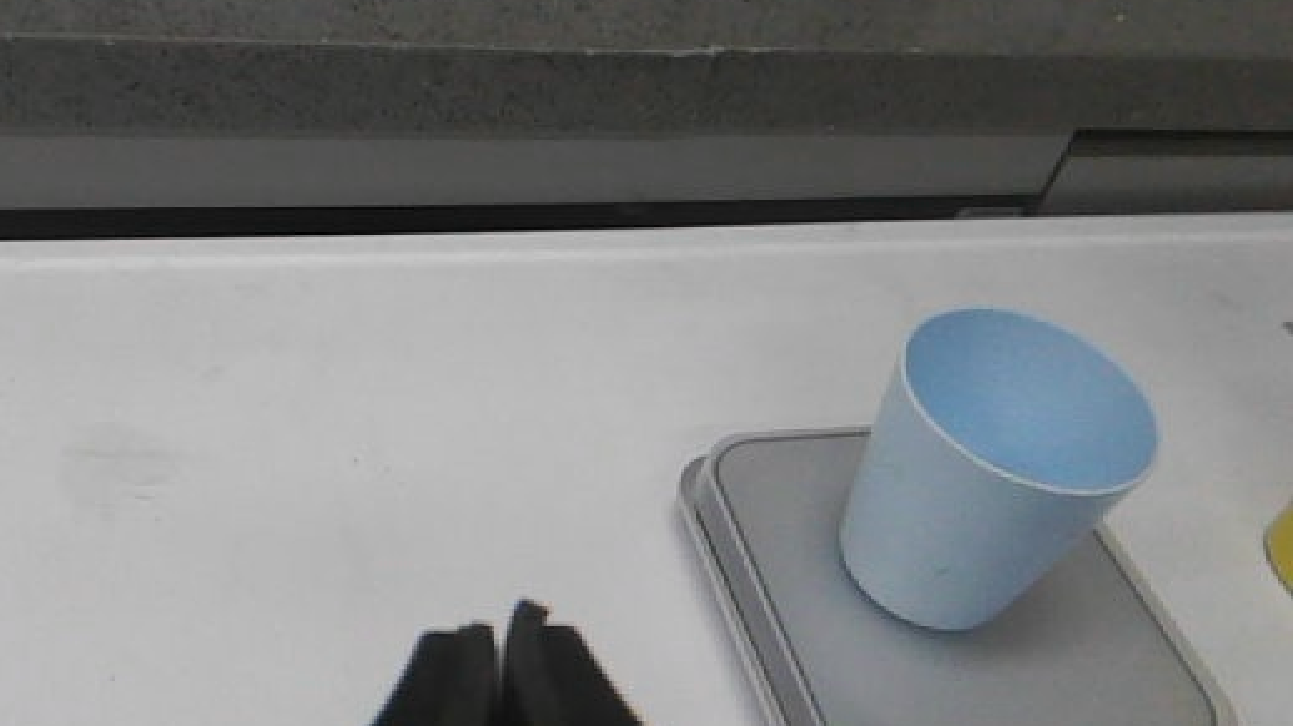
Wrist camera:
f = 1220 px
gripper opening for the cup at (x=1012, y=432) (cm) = 10
